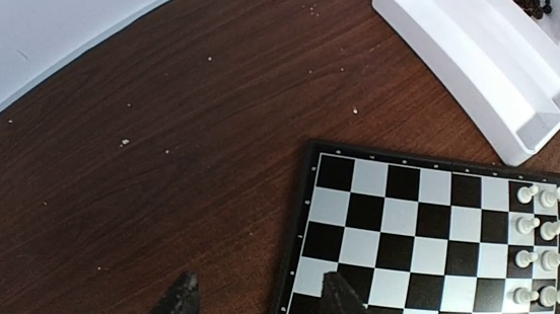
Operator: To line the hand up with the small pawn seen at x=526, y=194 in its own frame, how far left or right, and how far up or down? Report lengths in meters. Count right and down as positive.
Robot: (+0.256, +0.090)
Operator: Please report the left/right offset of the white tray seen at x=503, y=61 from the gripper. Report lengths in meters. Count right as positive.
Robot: +0.290
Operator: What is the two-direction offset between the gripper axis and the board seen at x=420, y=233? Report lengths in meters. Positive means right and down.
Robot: (+0.140, +0.117)
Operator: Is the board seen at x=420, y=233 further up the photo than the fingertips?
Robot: yes
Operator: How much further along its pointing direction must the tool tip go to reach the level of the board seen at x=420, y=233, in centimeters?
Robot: 13.2
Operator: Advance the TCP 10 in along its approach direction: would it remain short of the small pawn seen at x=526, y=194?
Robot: no
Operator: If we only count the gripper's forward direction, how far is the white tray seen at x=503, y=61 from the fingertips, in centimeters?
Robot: 26.6
